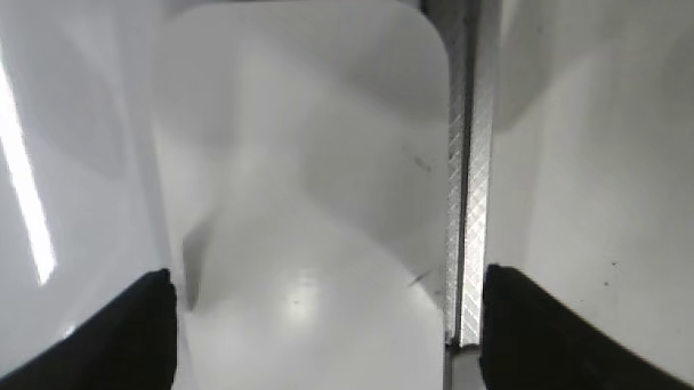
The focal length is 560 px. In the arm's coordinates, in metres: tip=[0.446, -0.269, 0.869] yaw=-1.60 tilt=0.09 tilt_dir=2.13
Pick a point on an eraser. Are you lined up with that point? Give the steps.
Eraser: at (306, 243)
Going straight down, the gripper lands at: (326, 294)
Offset right in the picture ≈ -0.004 m
Offset up in the picture ≈ 0.013 m
Picture right, in the arm's axes = (cos(yaw), sin(yaw)) = (cos(-1.60), sin(-1.60)) = (-0.029, -1.000)
Picture up, in the arm's axes = (-sin(yaw), cos(yaw)) = (1.000, -0.029)
Move = offset right · picture right + offset up · picture up = -0.004 · (-0.029, -1.000) + 0.013 · (1.000, -0.029) = (0.013, 0.004) m
Target = tip + move = (0.446, -0.269) + (0.013, 0.004) = (0.459, -0.265) m
Length of the move = √(0.013² + 0.004²) = 0.014 m
Lined up (within 0.02 m)? 0.014 < 0.02, so yes
